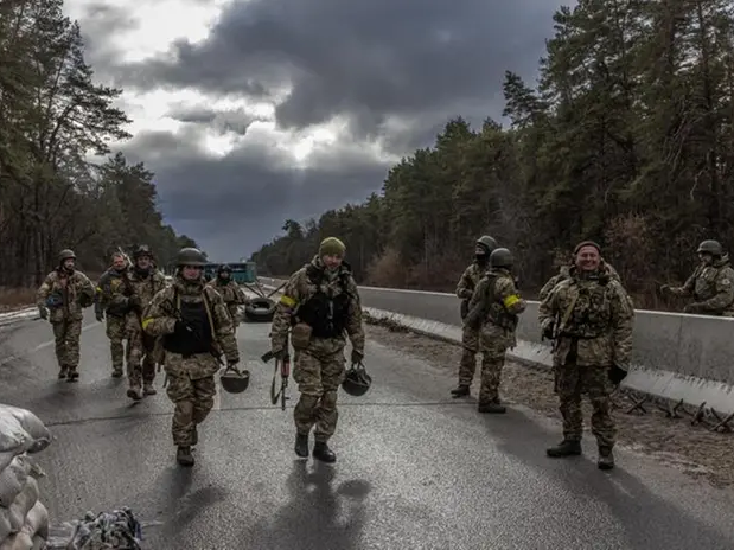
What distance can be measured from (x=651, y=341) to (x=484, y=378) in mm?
2050

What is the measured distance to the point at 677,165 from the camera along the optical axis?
30.4m

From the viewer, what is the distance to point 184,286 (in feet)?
21.7

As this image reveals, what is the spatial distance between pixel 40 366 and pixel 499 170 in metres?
50.2

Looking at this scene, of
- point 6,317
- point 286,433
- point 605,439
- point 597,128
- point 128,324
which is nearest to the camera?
point 605,439

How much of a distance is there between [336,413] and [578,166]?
37456 millimetres

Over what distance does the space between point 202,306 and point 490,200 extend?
5488 cm

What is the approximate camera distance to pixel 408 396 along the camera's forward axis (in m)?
9.09

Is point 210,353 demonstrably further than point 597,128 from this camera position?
No

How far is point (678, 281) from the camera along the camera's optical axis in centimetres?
2791

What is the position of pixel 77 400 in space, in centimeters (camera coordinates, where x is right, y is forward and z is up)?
(-358, 878, -155)

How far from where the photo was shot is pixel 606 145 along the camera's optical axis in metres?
40.3

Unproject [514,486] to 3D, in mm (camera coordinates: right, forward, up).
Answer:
(1083, 5303, -1561)

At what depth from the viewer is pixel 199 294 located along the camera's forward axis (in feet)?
21.7

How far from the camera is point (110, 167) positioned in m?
50.6

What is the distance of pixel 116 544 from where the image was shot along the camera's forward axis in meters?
3.85

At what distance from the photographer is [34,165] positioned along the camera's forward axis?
37.1m

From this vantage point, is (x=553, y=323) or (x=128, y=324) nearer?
(x=553, y=323)

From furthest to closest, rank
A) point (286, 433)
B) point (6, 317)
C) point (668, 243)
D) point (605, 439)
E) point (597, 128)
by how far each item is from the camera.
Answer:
point (597, 128), point (668, 243), point (6, 317), point (286, 433), point (605, 439)

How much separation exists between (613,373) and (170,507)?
147 inches

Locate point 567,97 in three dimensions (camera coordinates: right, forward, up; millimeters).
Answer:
(11557, 41574, 10231)

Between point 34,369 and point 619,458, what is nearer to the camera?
point 619,458

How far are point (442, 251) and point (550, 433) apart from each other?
61.1 meters
